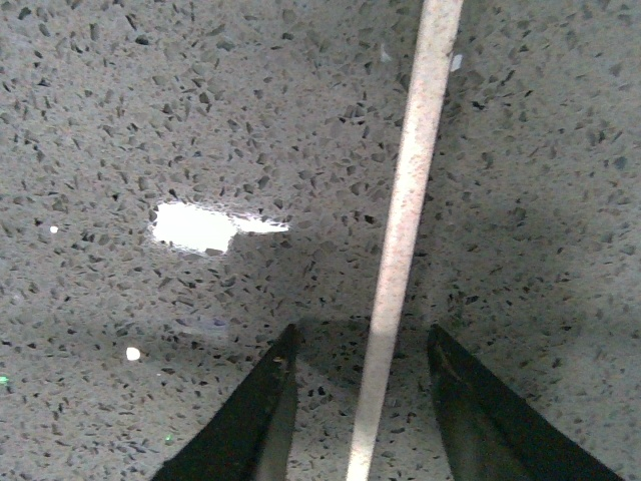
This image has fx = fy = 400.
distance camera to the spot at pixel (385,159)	92 mm
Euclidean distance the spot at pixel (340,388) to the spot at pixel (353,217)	46 mm
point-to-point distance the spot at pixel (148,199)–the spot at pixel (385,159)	57 mm
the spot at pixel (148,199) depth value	95 mm
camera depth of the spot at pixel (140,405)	109 mm
